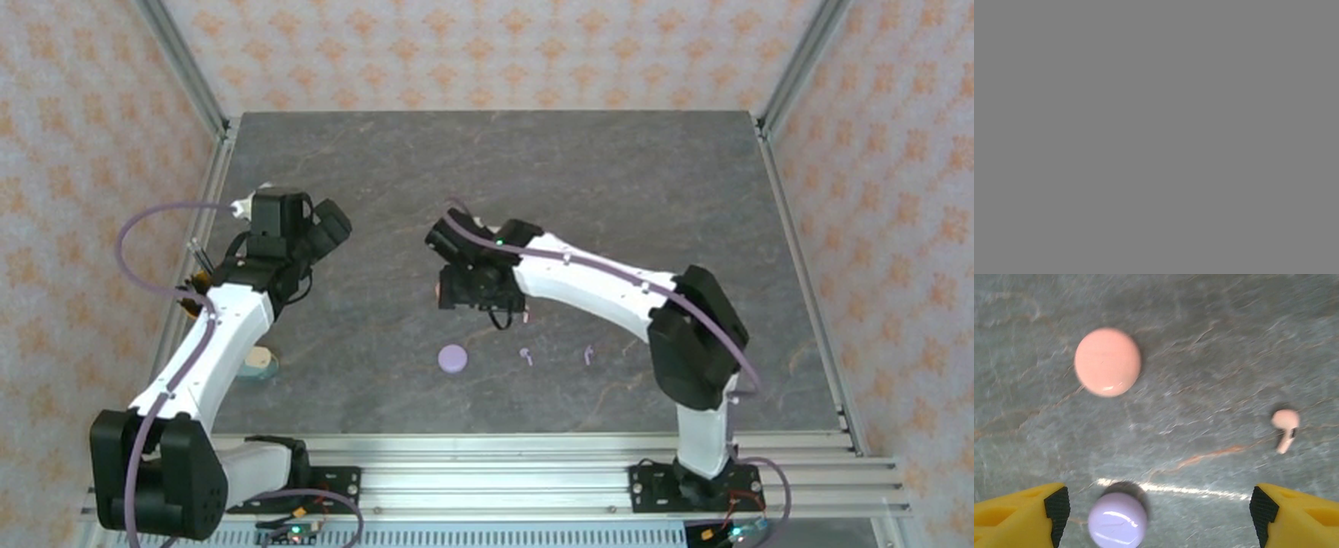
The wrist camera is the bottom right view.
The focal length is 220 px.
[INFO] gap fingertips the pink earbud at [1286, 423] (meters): 0.111
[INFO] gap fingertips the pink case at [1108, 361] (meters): 0.101
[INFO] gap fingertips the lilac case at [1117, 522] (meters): 0.104
